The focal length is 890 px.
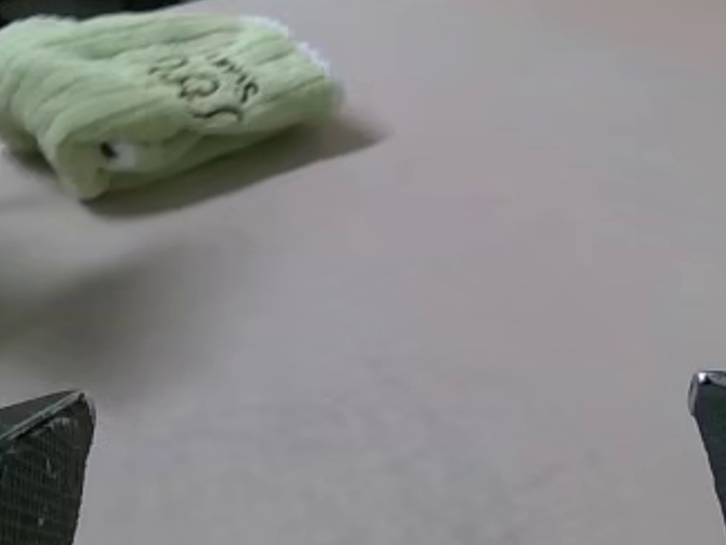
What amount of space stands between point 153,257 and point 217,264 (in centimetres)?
3.0

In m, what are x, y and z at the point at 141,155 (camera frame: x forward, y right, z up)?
(0.421, -0.106, 0.056)

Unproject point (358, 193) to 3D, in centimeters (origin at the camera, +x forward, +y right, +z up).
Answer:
(41.6, -0.3, 3.6)

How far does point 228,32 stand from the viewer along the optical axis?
47.6 centimetres

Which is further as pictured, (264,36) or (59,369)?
(264,36)

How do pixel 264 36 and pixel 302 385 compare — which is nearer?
pixel 302 385

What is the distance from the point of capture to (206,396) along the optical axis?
28.4cm

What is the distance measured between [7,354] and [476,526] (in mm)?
182

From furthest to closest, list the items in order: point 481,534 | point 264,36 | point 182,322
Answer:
point 264,36
point 182,322
point 481,534

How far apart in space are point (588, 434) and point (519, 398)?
0.082 feet

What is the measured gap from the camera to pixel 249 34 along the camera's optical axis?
475 mm

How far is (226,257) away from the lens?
1.210 feet

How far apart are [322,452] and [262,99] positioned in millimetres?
235

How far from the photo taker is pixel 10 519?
0.07 m

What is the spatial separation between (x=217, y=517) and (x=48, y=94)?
0.25 metres

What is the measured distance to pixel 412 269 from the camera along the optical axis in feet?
1.16

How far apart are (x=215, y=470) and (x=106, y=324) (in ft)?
0.32

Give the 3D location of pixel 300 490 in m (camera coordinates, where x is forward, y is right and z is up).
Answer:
(0.245, -0.018, -0.062)

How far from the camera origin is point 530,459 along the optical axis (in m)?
0.25

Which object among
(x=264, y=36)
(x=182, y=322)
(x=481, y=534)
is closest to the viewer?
(x=481, y=534)

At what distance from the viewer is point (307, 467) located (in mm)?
253

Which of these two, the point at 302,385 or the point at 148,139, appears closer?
the point at 302,385

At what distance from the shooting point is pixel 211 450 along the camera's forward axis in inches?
10.30
